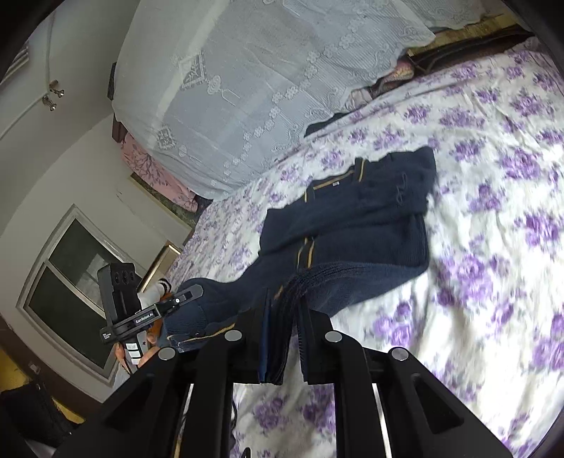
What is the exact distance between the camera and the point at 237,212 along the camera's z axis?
2.735 ft

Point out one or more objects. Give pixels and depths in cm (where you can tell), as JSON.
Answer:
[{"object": "cardigan", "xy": [352, 225], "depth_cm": 27.4}, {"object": "dark window", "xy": [69, 289]}]

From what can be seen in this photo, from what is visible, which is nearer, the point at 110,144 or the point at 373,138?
the point at 373,138

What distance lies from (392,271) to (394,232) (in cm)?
7.1

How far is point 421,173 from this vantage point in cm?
23.4

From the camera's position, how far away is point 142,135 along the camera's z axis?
1.00 metres

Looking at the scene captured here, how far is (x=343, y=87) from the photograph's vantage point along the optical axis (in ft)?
1.72

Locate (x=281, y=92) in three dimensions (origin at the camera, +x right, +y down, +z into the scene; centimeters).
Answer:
(-0.9, -51.1, 63.0)

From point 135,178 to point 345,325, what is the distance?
2096 millimetres

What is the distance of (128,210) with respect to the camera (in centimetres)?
155.3

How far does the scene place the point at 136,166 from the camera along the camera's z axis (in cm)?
149.9

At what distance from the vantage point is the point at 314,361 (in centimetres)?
6.9

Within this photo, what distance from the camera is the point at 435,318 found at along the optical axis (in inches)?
5.40

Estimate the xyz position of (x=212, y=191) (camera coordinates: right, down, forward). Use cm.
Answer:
(-43.0, -29.1, 123.3)

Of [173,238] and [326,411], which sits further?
[173,238]

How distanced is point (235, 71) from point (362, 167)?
620mm

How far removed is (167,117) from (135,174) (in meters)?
1.09

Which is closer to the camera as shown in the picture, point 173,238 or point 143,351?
point 143,351
